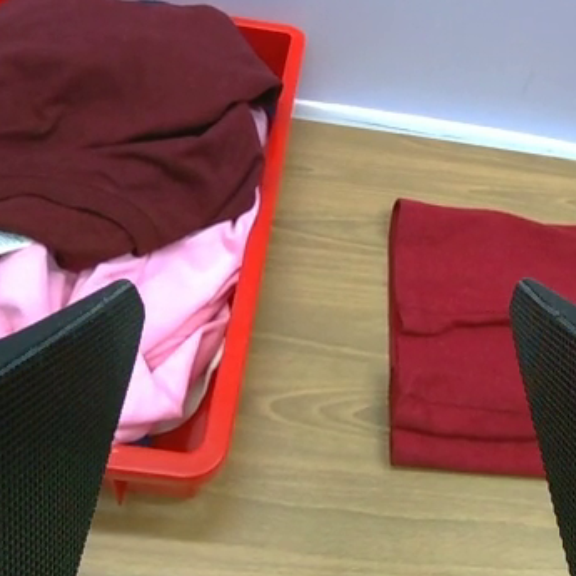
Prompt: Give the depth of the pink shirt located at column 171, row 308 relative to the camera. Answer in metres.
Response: 0.408 meters

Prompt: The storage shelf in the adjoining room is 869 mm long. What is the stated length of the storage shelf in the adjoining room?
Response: 869 mm

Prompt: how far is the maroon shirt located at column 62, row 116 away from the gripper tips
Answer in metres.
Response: 0.346 meters

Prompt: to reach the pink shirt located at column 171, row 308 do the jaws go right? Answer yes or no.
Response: no

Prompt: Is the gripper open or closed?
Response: The gripper is open.

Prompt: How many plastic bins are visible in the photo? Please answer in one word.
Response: One

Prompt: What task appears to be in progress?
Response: Clothes from a bin appear to be being folded and laid on a wooden surface.

